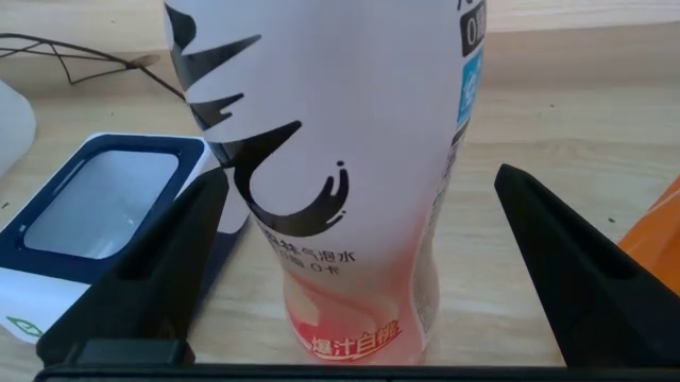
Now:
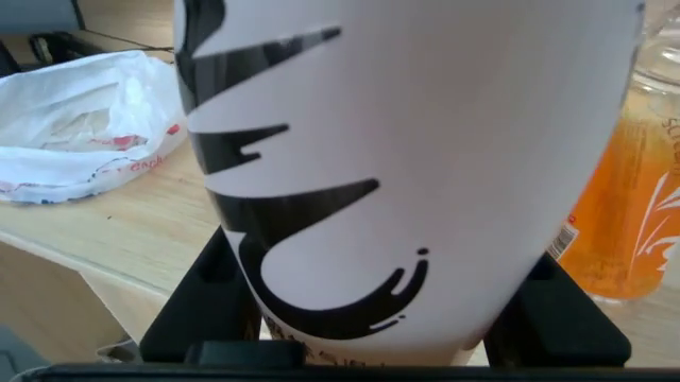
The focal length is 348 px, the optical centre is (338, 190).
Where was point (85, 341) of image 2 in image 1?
out of view
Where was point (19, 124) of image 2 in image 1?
out of view
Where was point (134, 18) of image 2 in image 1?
out of view
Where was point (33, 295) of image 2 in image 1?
out of view
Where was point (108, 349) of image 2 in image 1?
out of view
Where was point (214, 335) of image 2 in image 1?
on the gripper
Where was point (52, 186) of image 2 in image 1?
out of view
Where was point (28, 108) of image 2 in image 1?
out of view
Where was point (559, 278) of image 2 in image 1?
on the gripper
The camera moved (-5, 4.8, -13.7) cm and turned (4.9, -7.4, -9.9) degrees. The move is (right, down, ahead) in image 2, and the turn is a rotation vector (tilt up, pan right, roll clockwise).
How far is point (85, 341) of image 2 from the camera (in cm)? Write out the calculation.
In image 1: out of view, so can't triangulate
Depth by eye ~ 118.1 cm
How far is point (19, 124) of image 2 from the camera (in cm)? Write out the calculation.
In image 1: out of view, so can't triangulate
Depth by eye ~ 48.3 cm
